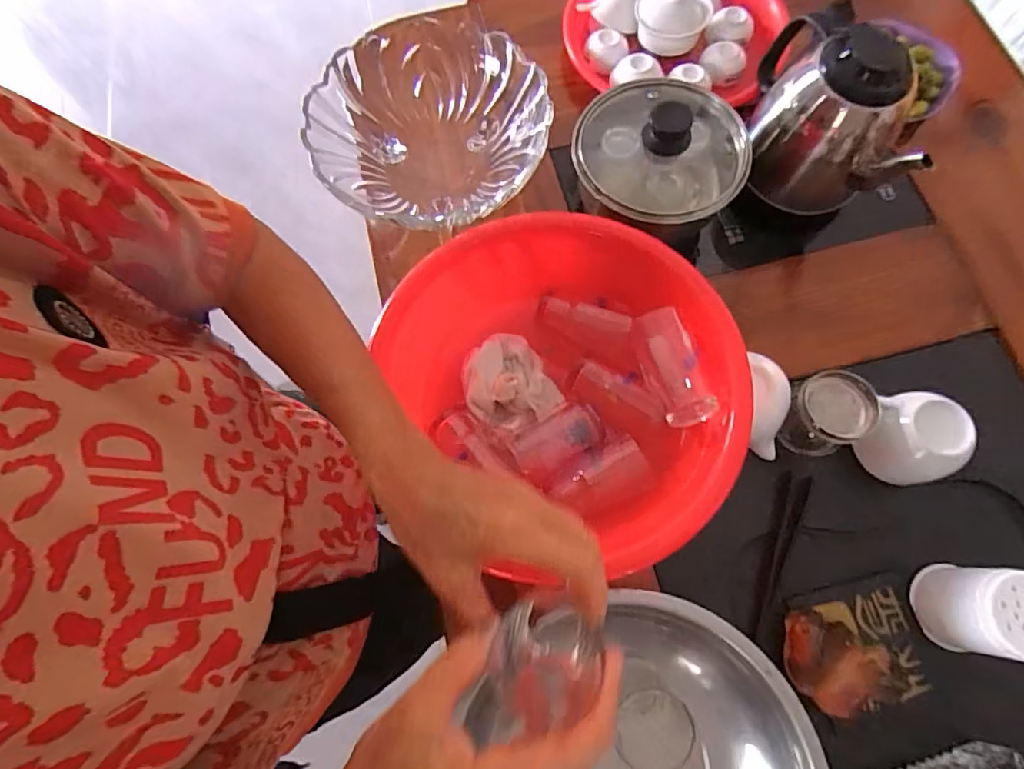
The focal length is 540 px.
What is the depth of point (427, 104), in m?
0.522
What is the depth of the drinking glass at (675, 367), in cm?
46.8
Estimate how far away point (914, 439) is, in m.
0.439
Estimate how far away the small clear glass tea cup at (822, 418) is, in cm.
48.4
